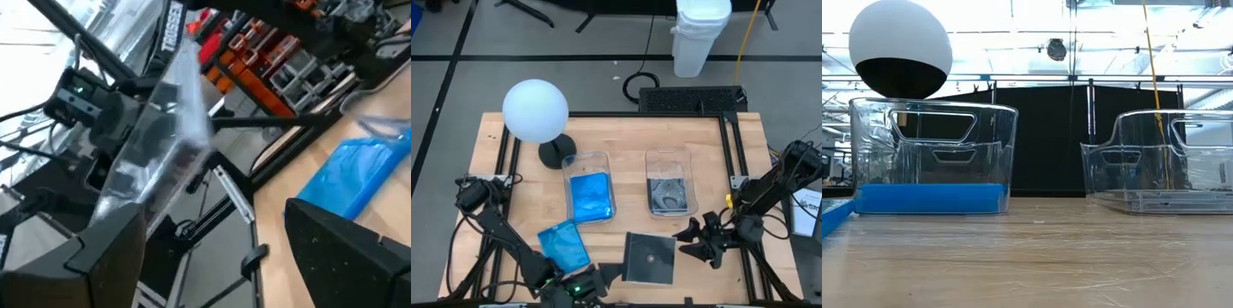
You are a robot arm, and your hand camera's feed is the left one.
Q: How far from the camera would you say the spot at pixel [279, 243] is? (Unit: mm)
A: About 492 mm.
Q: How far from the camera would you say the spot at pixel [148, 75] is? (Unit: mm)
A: About 414 mm.
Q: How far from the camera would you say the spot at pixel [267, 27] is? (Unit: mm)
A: About 2124 mm.
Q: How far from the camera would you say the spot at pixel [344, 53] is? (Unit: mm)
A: About 627 mm.
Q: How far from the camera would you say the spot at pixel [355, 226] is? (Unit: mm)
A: About 83 mm.
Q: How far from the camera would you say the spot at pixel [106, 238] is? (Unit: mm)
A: About 71 mm.
